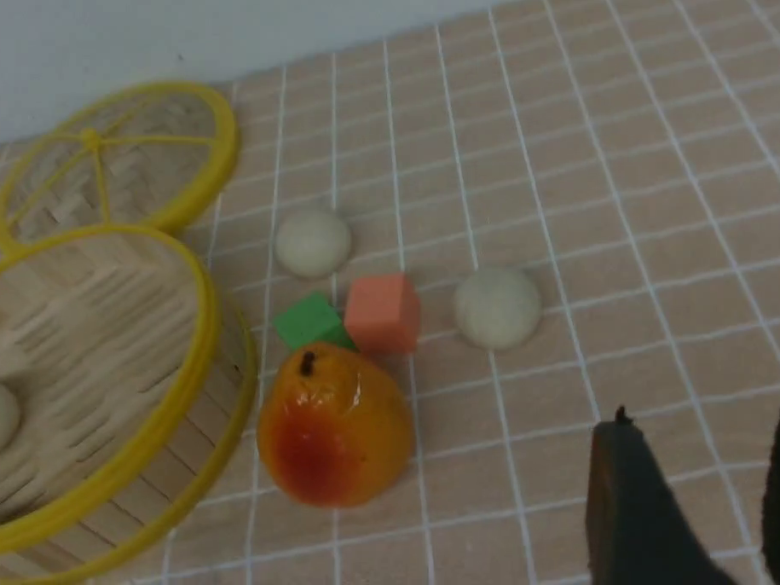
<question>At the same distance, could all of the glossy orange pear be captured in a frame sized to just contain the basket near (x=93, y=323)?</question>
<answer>yes</answer>
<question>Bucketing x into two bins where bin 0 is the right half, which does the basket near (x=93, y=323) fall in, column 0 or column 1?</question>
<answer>column 1</answer>
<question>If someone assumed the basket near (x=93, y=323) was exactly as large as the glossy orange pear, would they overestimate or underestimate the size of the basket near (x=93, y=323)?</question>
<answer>underestimate</answer>
